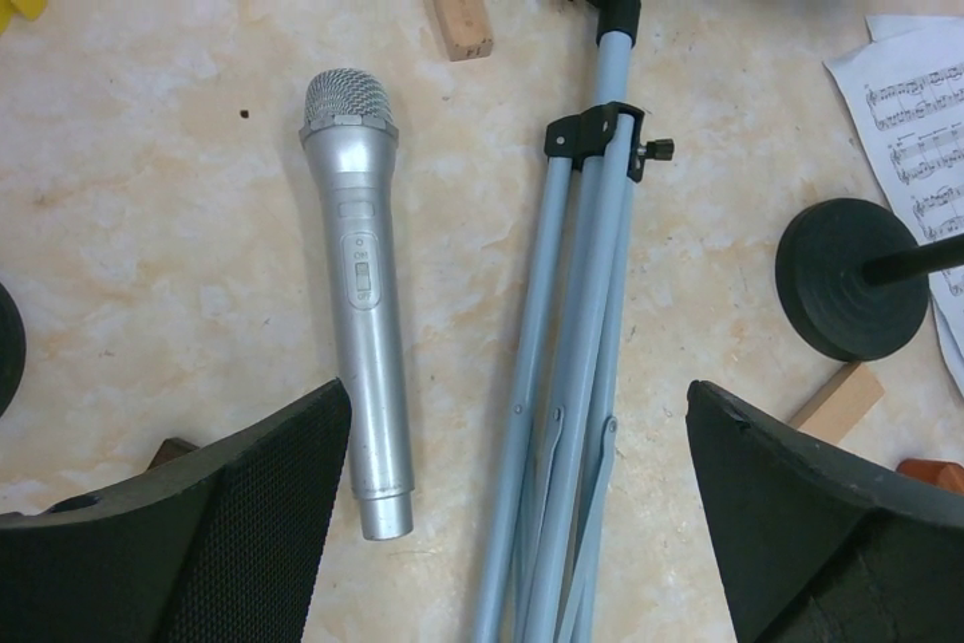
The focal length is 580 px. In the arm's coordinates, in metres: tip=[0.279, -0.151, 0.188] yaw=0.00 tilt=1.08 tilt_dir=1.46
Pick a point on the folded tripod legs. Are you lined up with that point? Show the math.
Folded tripod legs: at (569, 390)
Spot straight below the gripper: (448, 419)
Offset right in the picture ≈ 0.053 m
Offset up in the picture ≈ 0.013 m
Picture right, in the arm's axes = (cos(yaw), sin(yaw)) = (cos(0.00), sin(0.00)) = (1.000, 0.000)
Picture up, in the arm's axes = (-sin(yaw), cos(yaw)) = (0.000, 1.000)
Move = offset right × picture right + offset up × picture up = 0.053 × (1.000, 0.000) + 0.013 × (0.000, 1.000) = (0.053, 0.013) m
Goal = tip + move = (0.279, -0.151) + (0.053, 0.013) = (0.332, -0.138) m
Distance to move = √(0.053² + 0.013²) = 0.055 m
Lined up (within 0.02 m)? 0.055 ≥ 0.02, so no
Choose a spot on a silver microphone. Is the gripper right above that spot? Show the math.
Silver microphone: at (363, 281)
Spot straight below the gripper: (448, 419)
Offset right in the picture ≈ -0.047 m
Offset up in the picture ≈ 0.064 m
Picture right, in the arm's axes = (cos(yaw), sin(yaw)) = (cos(0.00), sin(0.00)) = (1.000, 0.000)
Picture up, in the arm's axes = (-sin(yaw), cos(yaw)) = (0.000, 1.000)
Move = offset right × picture right + offset up × picture up = -0.047 × (1.000, 0.000) + 0.064 × (0.000, 1.000) = (-0.047, 0.064) m
Goal = tip + move = (0.279, -0.151) + (-0.047, 0.064) = (0.232, -0.087) m
Distance to move = √((-0.047)² + 0.064²) = 0.079 m
Lined up (within 0.02 m)? 0.079 ≥ 0.02, so no
